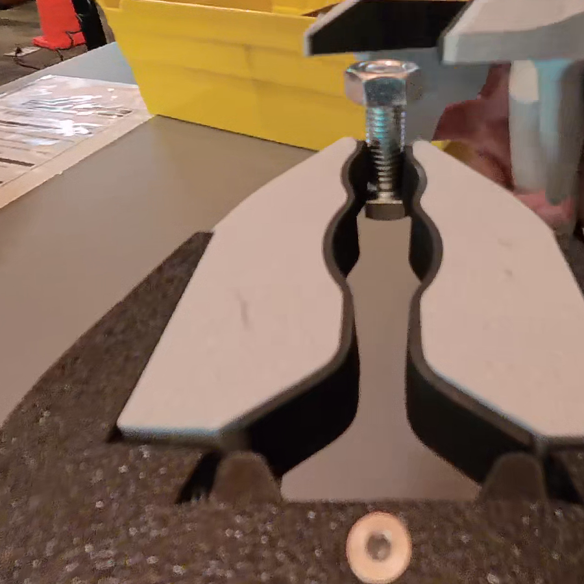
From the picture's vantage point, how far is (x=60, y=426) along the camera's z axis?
0.07m

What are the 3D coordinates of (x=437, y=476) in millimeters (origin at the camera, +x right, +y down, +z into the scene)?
(53, 63, 192)

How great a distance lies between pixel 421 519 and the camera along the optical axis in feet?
0.18

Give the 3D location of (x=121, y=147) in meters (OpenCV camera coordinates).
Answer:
(-0.129, -0.117, 0.424)

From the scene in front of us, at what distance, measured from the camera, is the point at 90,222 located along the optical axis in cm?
34.6

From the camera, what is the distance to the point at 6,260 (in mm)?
329

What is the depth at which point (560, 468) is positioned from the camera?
6.1cm

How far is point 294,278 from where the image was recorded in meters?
0.09

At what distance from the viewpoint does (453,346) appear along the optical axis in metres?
0.07

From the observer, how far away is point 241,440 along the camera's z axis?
0.228ft

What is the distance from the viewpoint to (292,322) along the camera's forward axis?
80mm

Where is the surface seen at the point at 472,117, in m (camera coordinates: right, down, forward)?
(0.073, -0.070, 0.192)
